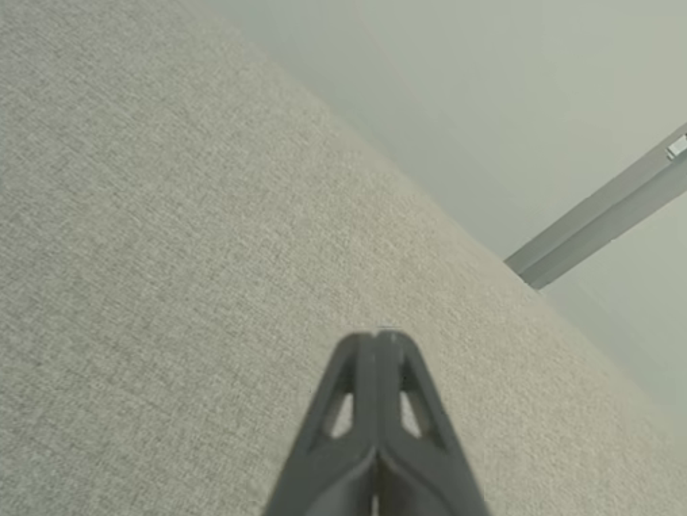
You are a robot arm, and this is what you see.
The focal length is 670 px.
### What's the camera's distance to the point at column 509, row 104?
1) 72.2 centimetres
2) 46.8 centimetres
1

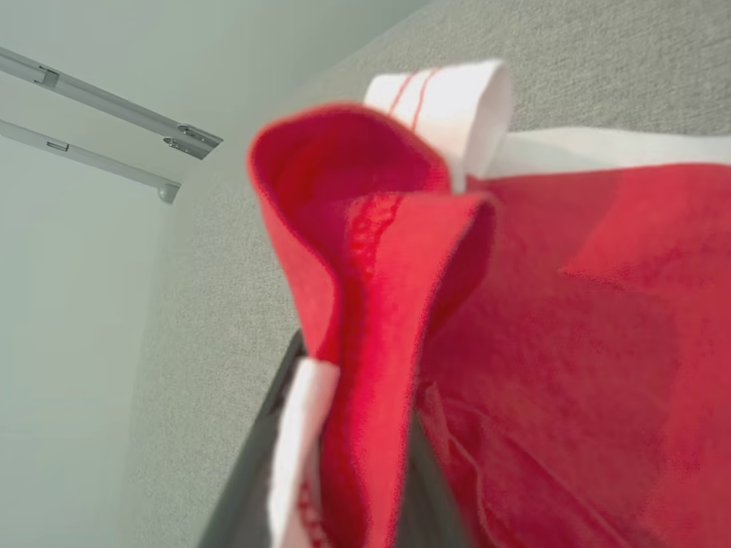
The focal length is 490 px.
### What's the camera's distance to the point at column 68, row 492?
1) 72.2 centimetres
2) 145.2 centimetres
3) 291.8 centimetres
1

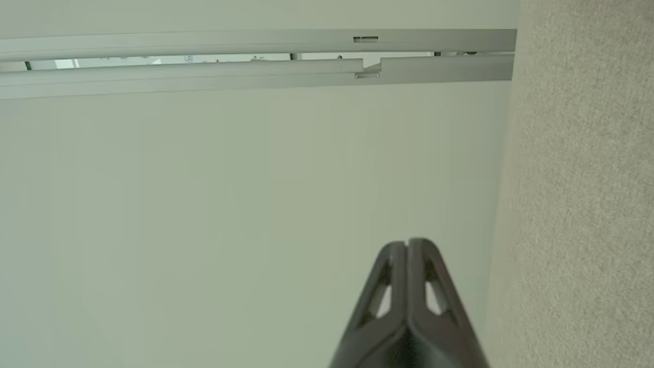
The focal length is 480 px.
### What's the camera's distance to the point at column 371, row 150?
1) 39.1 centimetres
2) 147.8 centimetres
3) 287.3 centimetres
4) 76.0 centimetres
4

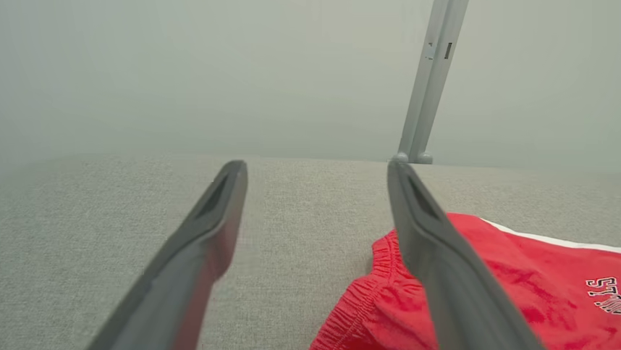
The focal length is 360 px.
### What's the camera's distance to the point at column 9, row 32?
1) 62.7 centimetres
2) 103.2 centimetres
1

